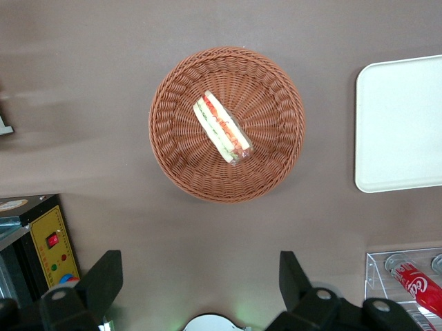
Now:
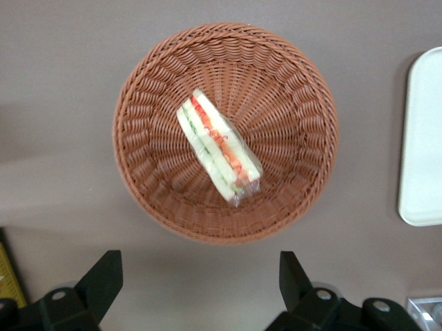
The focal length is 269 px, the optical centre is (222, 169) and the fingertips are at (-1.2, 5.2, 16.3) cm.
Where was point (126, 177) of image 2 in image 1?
[157, 152]
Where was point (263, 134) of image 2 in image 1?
[254, 123]
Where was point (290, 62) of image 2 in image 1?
[271, 72]
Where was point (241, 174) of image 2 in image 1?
[237, 145]
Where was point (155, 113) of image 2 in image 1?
[177, 107]
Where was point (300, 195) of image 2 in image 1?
[280, 167]
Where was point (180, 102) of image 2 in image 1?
[195, 100]
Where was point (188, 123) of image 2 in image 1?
[201, 114]
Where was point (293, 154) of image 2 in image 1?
[276, 138]
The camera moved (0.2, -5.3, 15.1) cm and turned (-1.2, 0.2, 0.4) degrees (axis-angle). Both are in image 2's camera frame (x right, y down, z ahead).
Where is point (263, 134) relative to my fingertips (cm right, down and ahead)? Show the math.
Match in image 1: (254, 123)
Lens distortion: small
Corrected for the turn = (254, 123) rotated by (1.2, -0.2, -0.4) degrees = (253, 117)
Parallax in y = 117 - 134 = -17 px
Pixels from centre = 117 - 169 = -52 px
Depth = (focal length * move down - pixels from centre * move ahead) / parallax = (269 * (-5.3) - (-52) * 15.1) / (-17) = (-1425.7 - (-785.2)) / (-17) = -640.5 / (-17) = 37.7 cm
Right of the camera = (x - centre x) * depth / focal length = (263 - 222) * 37.7 / 269 = 5.7 cm
Down from the camera = (y - centre y) * depth / focal length = (134 - 169) * 37.7 / 269 = -4.9 cm
From the fingertips = (right, down, depth) - fingertips = (5.7, -4.9, 37.7) - (-1.2, 5.2, 16.3) = (6.9, -10.1, 21.4) cm
If I closed now, would that point be between the fingertips? no
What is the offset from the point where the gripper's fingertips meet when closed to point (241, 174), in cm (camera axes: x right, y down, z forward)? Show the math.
Match in image 1: (237, 145)
Lens distortion: small
Corrected for the turn = (237, 145) rotated by (1.2, -0.2, -0.4) degrees = (236, 139)
Parallax in y = 139 - 174 = -35 px
Pixels from centre = 139 - 169 = -30 px
Depth = (focal length * move down - pixels from centre * move ahead) / parallax = (269 * (-5.3) - (-30) * 15.1) / (-35) = (-1425.7 - (-453)) / (-35) = -972.7 / (-35) = 27.8 cm
Right of the camera = (x - centre x) * depth / focal length = (241 - 222) * 27.8 / 269 = 2.0 cm
Down from the camera = (y - centre y) * depth / focal length = (174 - 169) * 27.8 / 269 = 0.5 cm
From the fingertips = (right, down, depth) - fingertips = (2.0, 0.5, 27.8) - (-1.2, 5.2, 16.3) = (3.2, -4.7, 11.5) cm
If I closed now, would that point be between the fingertips? no
